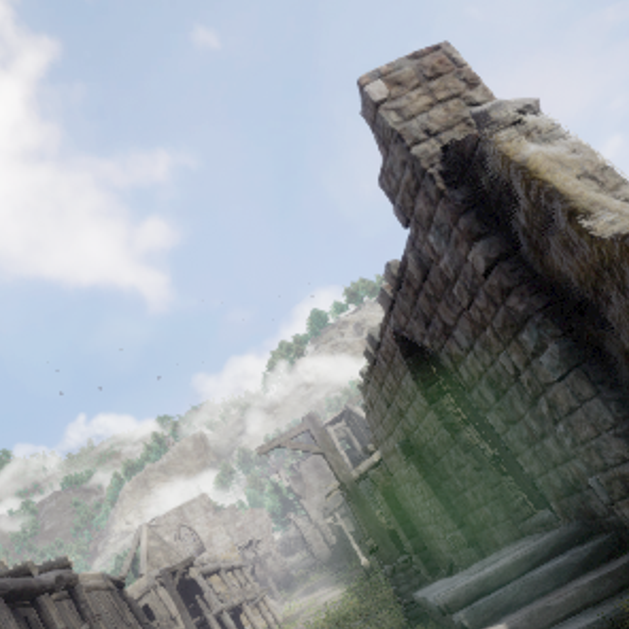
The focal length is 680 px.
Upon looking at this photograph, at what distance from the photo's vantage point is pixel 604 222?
721cm

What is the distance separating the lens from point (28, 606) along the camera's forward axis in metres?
18.4

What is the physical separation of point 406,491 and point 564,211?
13.6 meters

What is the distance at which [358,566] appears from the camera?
59.1 m

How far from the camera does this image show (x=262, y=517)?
76.8m

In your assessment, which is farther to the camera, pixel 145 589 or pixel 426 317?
pixel 145 589

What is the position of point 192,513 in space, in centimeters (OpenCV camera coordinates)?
(-1002, 1625, 5318)

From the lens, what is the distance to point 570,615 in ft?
27.9

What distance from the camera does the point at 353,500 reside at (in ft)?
47.9

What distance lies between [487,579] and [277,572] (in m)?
69.7

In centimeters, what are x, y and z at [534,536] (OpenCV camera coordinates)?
(367, 388, 1226)

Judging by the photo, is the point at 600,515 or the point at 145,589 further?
the point at 145,589

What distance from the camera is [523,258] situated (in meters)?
8.30

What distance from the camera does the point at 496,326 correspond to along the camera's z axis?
9.08 metres

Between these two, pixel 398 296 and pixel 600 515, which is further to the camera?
pixel 398 296

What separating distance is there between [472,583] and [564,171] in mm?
5848

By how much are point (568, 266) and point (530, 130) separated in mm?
1537

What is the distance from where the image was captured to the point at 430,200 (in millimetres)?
9058

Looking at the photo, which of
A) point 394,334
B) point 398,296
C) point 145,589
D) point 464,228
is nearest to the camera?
point 464,228

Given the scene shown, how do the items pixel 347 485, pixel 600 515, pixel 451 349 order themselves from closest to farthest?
pixel 600 515 < pixel 451 349 < pixel 347 485

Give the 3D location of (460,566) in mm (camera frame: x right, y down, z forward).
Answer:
(3494, 6329, 17322)

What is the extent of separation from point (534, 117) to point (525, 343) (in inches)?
99.5

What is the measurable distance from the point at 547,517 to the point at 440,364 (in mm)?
3202
